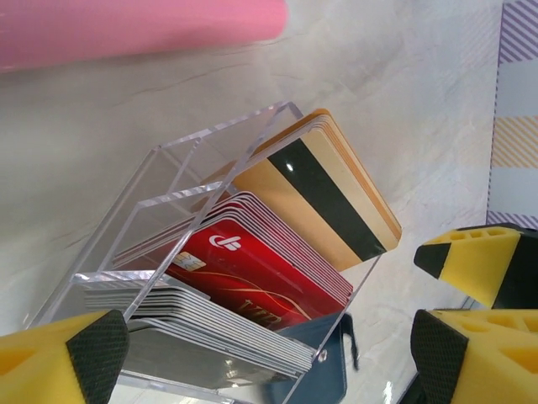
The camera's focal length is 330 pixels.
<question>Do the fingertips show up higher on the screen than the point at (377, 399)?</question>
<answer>yes</answer>
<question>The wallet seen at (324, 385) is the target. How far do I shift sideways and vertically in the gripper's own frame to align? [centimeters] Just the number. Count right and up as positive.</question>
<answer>(4.5, -16.1)</answer>
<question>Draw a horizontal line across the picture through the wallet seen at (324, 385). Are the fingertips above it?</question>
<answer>yes</answer>
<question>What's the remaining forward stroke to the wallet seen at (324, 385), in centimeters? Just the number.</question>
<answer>9.5</answer>
